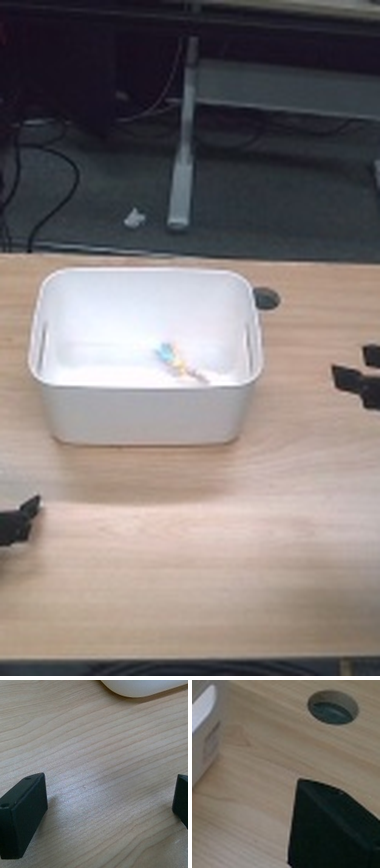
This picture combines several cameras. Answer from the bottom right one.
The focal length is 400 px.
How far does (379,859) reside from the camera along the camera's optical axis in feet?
0.26

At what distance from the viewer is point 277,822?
0.34 m

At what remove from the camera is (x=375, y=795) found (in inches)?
14.82

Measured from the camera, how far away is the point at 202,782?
0.35 metres

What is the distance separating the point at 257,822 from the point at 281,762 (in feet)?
0.23

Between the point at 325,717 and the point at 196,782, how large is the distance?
0.17 meters

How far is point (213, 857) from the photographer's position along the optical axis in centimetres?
31.0

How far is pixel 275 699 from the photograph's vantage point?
1.411 feet

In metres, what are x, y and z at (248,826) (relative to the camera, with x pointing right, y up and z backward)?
(-0.031, -0.043, -0.334)

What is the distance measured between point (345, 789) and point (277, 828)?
74 mm

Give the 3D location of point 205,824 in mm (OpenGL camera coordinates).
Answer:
(-66, -42, -327)

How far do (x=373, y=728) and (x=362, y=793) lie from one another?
8.0 centimetres

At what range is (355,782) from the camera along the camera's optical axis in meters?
0.38

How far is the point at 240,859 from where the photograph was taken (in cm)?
31.4

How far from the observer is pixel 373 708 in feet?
1.45

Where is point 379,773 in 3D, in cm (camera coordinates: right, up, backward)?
(7.8, 0.0, -39.2)

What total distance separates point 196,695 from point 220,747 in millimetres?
105
